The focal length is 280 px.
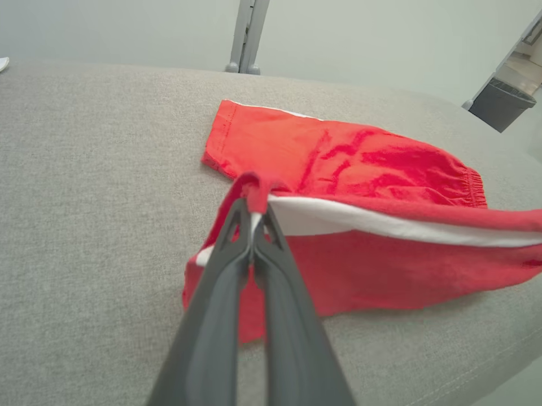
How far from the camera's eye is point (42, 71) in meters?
0.306

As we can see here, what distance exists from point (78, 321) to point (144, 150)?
0.160m

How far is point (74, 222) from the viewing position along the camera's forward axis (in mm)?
192

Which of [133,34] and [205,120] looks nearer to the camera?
[205,120]

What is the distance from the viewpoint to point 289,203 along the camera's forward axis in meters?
0.113

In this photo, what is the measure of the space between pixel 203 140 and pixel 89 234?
0.489 ft

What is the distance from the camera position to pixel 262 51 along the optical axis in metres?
0.805

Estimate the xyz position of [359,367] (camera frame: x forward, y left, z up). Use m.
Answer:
(0.209, -0.064, -0.120)

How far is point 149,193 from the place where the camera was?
0.749 feet

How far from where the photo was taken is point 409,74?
1.044 m

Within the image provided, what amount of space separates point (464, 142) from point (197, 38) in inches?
26.12

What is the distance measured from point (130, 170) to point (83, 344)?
143mm

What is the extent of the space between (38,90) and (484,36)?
4.468ft

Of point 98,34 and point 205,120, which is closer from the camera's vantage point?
point 205,120

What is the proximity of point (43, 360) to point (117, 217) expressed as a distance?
10.2 cm

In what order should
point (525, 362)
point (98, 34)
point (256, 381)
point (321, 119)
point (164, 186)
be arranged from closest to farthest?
point (256, 381)
point (164, 186)
point (525, 362)
point (321, 119)
point (98, 34)

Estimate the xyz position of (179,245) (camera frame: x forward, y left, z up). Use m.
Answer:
(0.208, 0.071, -0.033)

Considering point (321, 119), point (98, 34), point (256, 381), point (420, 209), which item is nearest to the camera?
point (420, 209)

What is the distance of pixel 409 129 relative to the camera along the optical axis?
455 mm

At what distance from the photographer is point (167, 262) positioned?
19.7cm

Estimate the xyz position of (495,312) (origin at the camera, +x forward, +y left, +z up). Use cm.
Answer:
(28.6, -21.9, -10.7)

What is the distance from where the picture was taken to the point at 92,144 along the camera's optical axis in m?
0.244
